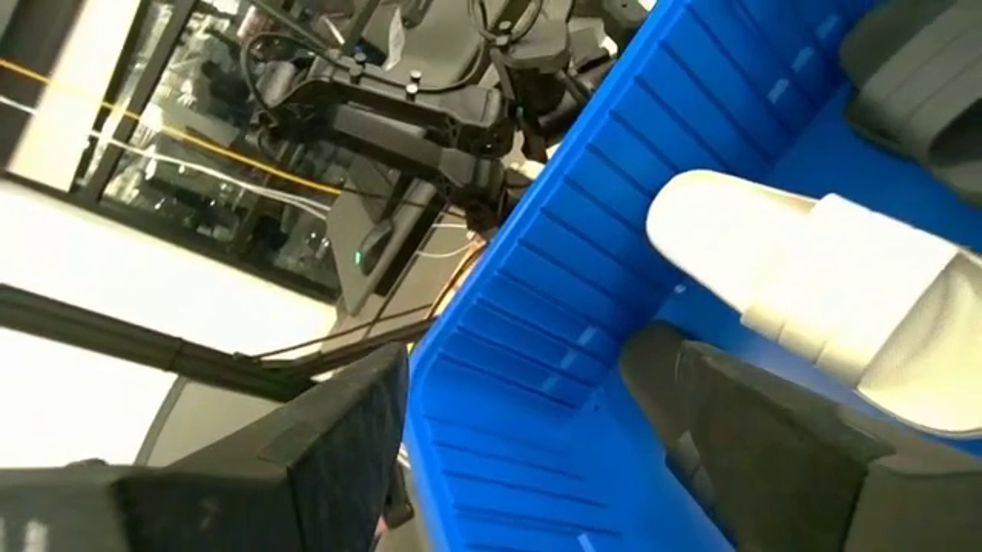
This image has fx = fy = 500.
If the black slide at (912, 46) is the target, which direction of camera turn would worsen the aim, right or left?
Left.
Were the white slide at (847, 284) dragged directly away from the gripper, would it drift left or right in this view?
Right.
